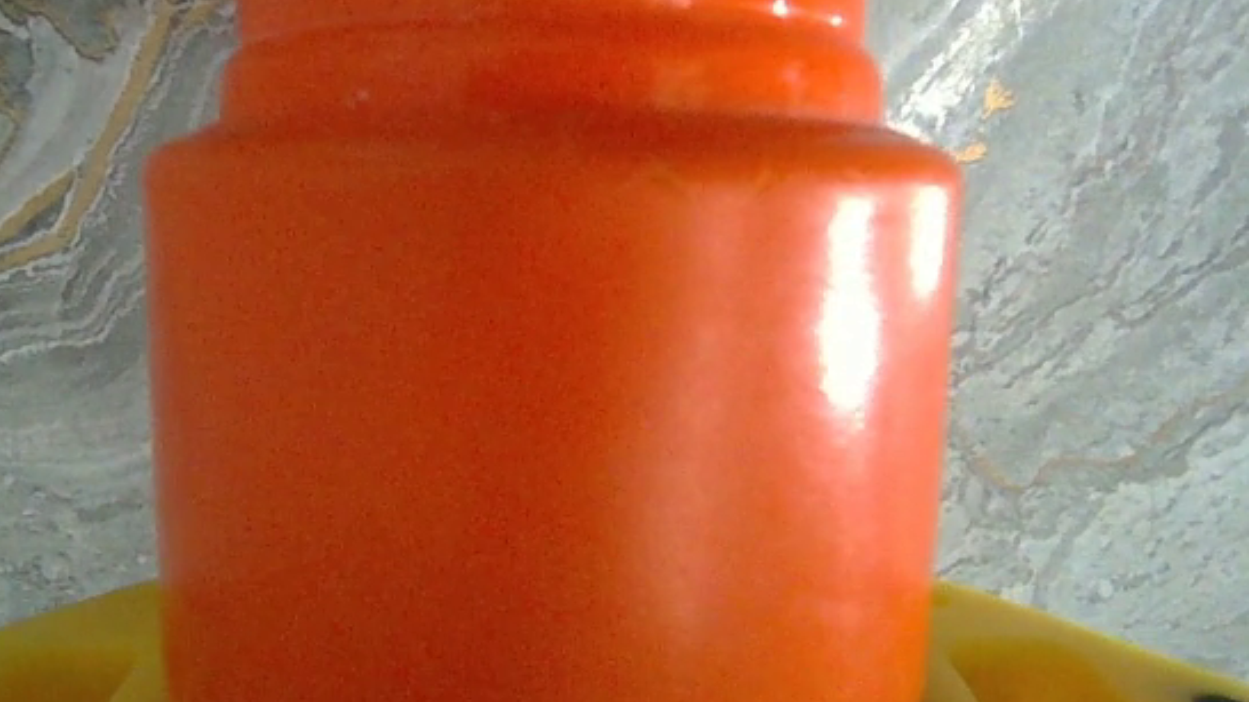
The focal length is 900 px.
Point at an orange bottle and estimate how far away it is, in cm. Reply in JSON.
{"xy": [554, 254], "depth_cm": 4.9}
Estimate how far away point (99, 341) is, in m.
0.114
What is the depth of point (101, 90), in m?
0.105
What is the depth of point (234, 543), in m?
0.056
